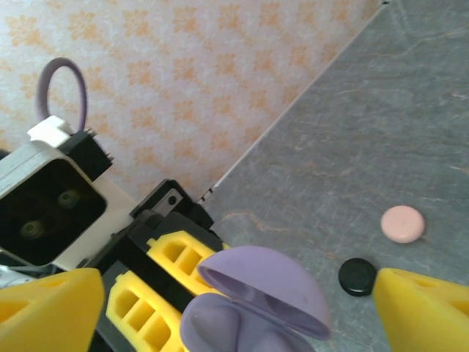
<question>Would a gripper entering from the right border of the photo reach the pink puck @ column 403, row 224 sooner than one entering from the left border?</question>
<answer>Yes.</answer>
<question>Does the left half of the photo contain less or more of the pink puck @ column 403, row 224 than the right half?</question>
<answer>Less.</answer>
